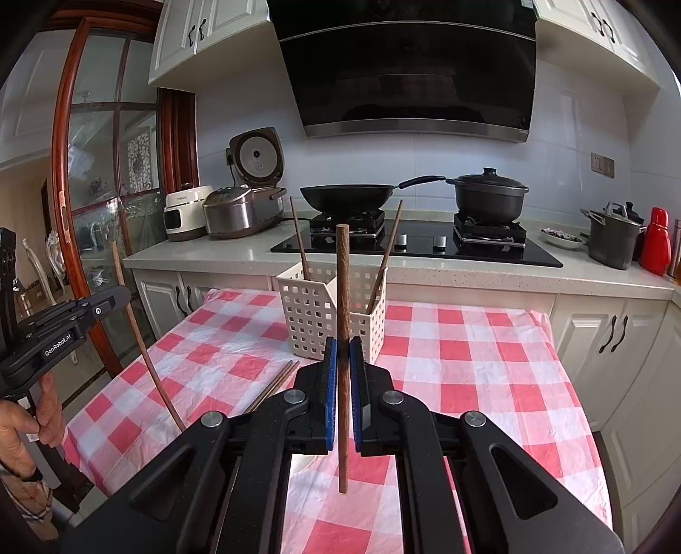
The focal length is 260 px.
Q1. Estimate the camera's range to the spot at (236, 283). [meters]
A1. 0.717m.

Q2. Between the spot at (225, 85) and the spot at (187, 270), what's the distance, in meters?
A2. 1.061m.

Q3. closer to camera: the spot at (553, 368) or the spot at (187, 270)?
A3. The spot at (553, 368).

